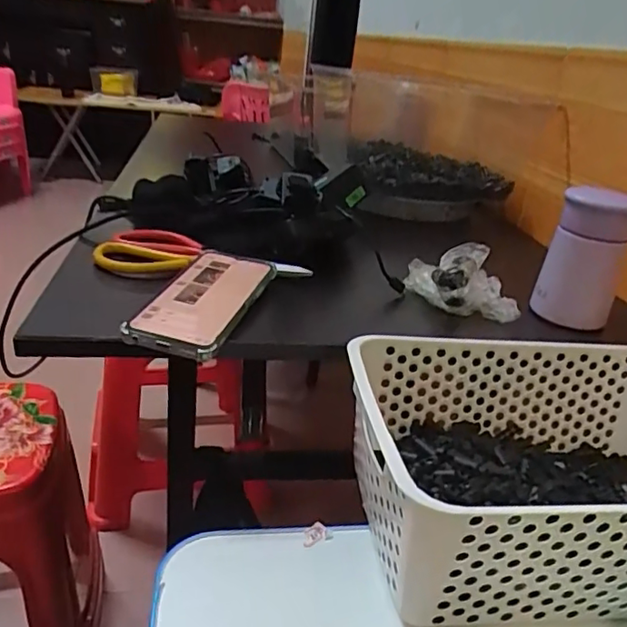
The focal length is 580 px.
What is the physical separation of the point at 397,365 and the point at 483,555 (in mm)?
191

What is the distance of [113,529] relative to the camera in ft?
3.896

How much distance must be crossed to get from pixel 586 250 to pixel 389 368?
0.238 metres

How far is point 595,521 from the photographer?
1.068 ft

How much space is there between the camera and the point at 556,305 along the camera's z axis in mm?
596

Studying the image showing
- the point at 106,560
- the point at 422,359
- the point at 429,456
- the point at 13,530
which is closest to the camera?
the point at 429,456

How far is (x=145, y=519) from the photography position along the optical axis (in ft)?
3.868

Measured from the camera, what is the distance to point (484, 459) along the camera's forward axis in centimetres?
44.3

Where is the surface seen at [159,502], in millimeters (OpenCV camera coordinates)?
(-313, 385, 1176)

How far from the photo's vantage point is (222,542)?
1.349 feet

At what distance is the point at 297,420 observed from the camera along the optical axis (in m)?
1.716

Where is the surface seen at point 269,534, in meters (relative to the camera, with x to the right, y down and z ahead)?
(-0.032, 0.160, 0.418)

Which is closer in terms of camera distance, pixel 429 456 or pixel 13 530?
pixel 429 456

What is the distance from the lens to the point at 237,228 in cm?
67.2

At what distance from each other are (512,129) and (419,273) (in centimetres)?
69.6

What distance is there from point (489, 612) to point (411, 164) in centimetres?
72.5

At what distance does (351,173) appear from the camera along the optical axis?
27.90 inches

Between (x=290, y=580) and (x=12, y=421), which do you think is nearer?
(x=290, y=580)

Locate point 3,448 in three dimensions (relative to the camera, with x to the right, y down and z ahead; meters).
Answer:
(-0.419, 0.182, 0.782)

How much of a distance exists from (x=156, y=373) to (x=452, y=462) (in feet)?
3.762

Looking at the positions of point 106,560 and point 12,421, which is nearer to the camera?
point 12,421

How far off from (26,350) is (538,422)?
0.446 meters

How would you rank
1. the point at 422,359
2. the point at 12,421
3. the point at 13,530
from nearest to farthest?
the point at 422,359
the point at 13,530
the point at 12,421
